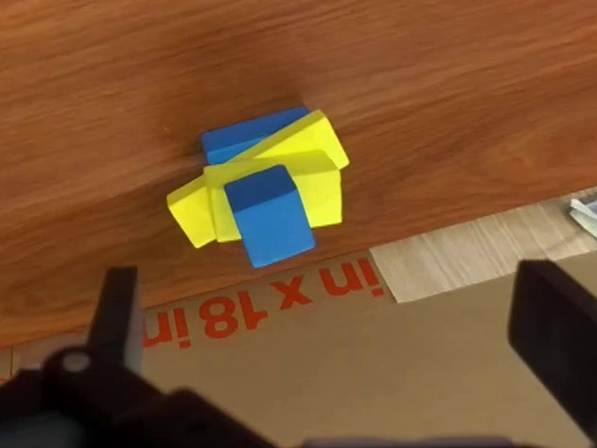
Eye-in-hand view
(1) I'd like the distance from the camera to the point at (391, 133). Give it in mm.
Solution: Around 404 mm.
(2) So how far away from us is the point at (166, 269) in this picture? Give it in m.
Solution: Around 0.42 m.
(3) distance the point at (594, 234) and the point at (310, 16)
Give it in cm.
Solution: Around 22 cm.
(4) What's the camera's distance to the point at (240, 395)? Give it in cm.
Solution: Around 39 cm.
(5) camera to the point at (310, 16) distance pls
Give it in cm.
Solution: Around 36 cm.
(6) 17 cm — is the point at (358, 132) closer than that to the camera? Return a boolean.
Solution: False
